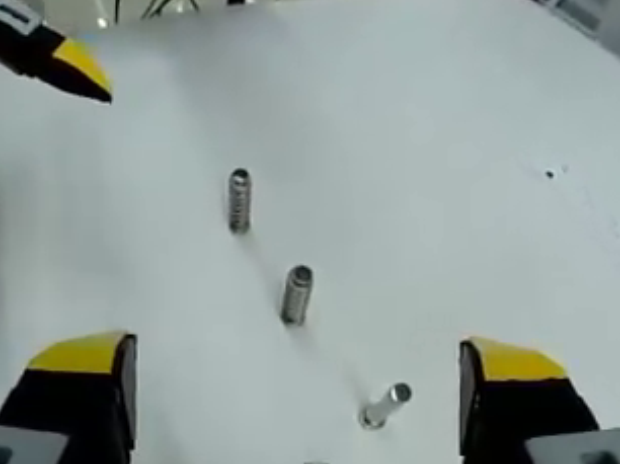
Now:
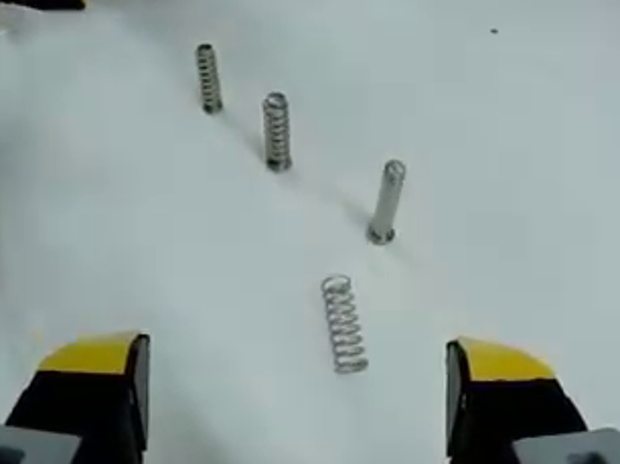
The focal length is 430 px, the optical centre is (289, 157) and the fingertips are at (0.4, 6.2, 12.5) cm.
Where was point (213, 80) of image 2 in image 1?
[244, 205]
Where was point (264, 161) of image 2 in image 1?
[277, 308]
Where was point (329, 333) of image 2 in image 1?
out of view
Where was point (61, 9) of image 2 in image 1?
[86, 96]
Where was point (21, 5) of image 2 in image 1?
[44, 81]
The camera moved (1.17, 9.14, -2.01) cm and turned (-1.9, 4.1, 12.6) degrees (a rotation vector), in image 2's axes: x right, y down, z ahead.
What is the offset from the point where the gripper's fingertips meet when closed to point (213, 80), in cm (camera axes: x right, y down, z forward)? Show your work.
In image 1: (244, 205)
Lens distortion: small
Corrected for the turn = (244, 205) rotated by (1.9, -4.1, -12.6) degrees = (223, 203)
Parallax in y = 203 - 80 = 123 px
Pixels from centre = 203 - 157 = 46 px
Depth = (focal length × move down - pixels from centre × move ahead) / parallax = (430 × 9.14 - 46 × (-2.01)) / 123 = (3930.2 - (-92.46)) / 123 = 4022.66 / 123 = 32.7 cm
Right of the camera ≈ -5.9 cm
Down from the camera ≈ -6.0 cm
Offset = (right, down, depth) - fingertips = (-5.9, -6.0, 32.7) - (0.4, 6.2, 12.5) = (-6.3, -12.2, 20.2) cm
Would closing now pinch that exact spot? no
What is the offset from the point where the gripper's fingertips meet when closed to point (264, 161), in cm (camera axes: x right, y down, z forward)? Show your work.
In image 1: (277, 308)
Lens distortion: small
Corrected for the turn = (277, 308) rotated by (1.9, -4.1, -12.6) degrees = (278, 295)
Parallax in y = 295 - 161 = 134 px
Pixels from centre = 295 - 157 = 138 px
Depth = (focal length × move down - pixels from centre × move ahead) / parallax = (430 × 9.14 - 138 × (-2.01)) / 134 = (3930.2 - (-277.38)) / 134 = 4207.58 / 134 = 31.4 cm
Right of the camera = (x - centre x) × depth / focal length = (264 - 289) × 31.4 / 430 = -1.8 cm
Down from the camera = (y - centre y) × depth / focal length = (161 - 157) × 31.4 / 430 = 0.3 cm
Offset = (right, down, depth) - fingertips = (-1.8, 0.3, 31.4) - (0.4, 6.2, 12.5) = (-2.2, -5.9, 18.9) cm
Would closing now pinch that exact spot? no
